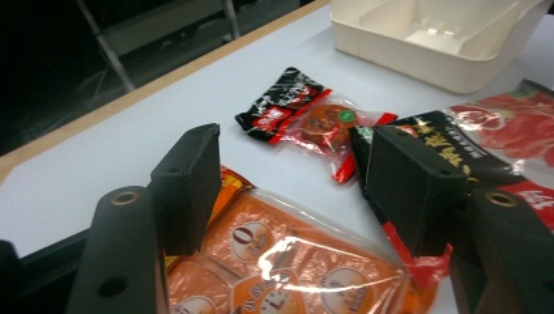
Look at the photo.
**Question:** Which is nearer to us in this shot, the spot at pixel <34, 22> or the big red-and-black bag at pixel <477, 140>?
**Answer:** The big red-and-black bag at pixel <477, 140>

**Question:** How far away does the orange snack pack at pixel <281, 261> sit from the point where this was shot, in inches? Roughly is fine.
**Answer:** 8 inches

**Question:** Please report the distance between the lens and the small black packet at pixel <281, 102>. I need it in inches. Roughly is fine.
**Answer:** 14 inches

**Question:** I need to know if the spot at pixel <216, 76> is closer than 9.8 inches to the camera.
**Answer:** No

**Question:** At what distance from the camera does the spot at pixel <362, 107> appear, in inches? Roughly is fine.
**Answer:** 13 inches

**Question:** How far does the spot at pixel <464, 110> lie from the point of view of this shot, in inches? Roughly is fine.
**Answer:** 11 inches

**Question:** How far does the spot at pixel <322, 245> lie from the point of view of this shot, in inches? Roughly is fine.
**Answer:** 8 inches

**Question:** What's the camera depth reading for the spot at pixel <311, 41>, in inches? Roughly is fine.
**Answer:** 19 inches

